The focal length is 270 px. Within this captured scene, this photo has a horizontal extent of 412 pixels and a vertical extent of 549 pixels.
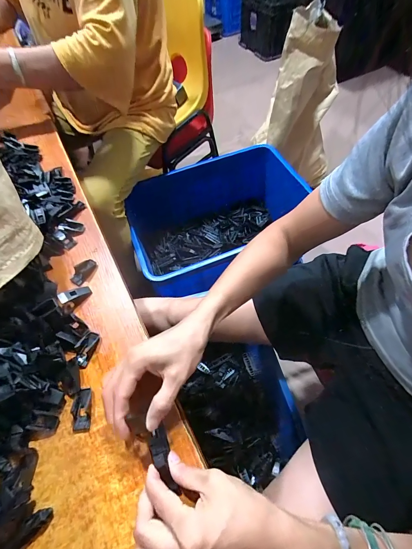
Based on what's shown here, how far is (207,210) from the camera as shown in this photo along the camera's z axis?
1.141m

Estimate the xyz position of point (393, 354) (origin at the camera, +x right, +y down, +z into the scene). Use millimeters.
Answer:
(241, 103, 347)

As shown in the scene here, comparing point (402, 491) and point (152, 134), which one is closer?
point (402, 491)

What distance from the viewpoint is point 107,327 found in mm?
353

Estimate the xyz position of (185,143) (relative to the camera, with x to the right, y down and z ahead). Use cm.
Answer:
(-7.5, -48.6, 100.5)

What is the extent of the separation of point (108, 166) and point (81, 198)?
229 mm

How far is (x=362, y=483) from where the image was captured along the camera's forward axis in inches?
15.99

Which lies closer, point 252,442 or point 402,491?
point 402,491

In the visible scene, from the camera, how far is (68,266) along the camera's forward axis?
0.412 metres

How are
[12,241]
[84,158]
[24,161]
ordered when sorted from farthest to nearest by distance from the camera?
[84,158]
[24,161]
[12,241]

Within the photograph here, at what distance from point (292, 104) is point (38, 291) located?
0.992 m

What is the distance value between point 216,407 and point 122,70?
33.97 inches

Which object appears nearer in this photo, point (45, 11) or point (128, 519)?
point (128, 519)

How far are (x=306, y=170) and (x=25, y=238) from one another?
3.786 ft

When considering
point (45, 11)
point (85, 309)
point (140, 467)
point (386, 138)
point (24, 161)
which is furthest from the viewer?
point (45, 11)

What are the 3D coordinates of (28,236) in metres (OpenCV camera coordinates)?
(-0.228, -0.049, 0.347)

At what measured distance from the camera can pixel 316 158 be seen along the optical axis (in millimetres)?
1182

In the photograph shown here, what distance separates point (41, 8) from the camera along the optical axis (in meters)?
0.617

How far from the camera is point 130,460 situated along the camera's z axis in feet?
0.915

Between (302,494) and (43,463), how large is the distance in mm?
346

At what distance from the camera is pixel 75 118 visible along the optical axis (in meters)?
0.830

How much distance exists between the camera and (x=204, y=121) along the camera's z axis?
102.3 cm

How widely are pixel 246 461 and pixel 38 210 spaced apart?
28.95 inches
